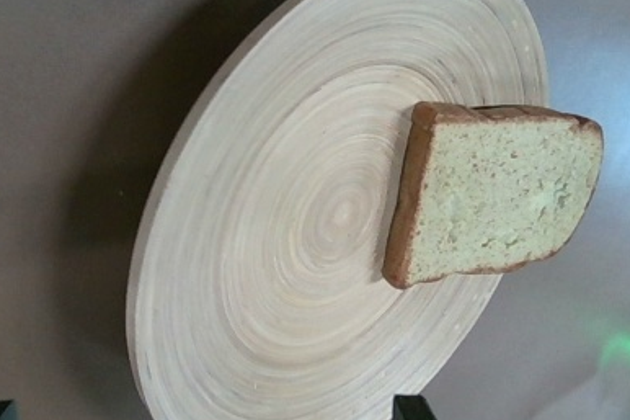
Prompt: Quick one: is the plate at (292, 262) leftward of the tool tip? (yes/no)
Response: No.

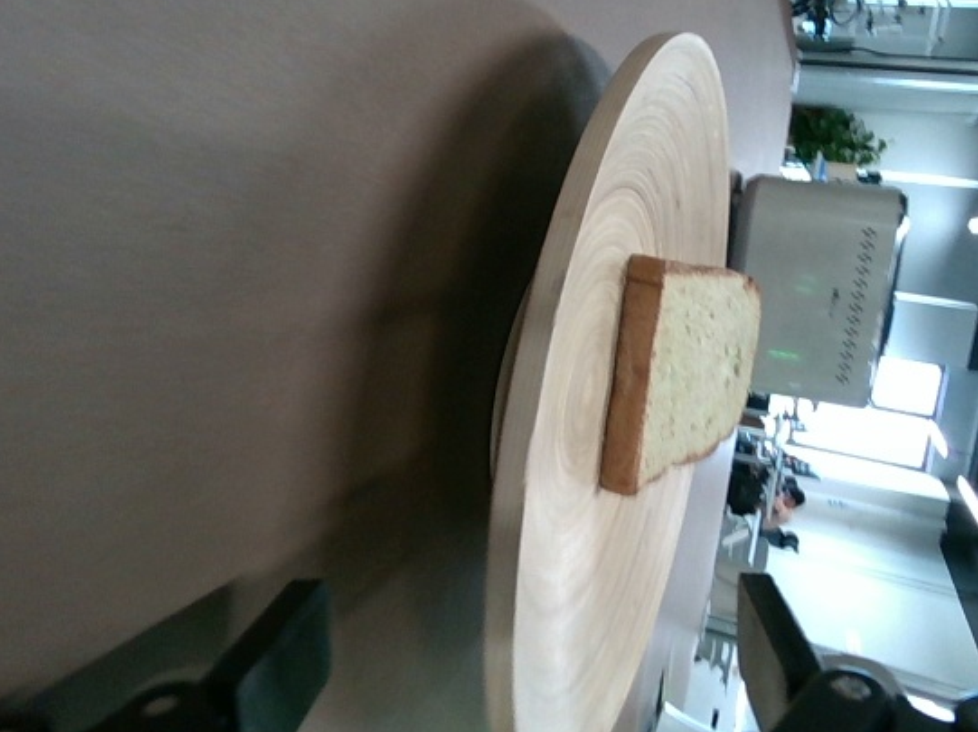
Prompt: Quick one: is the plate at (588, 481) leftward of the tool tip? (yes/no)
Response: No.

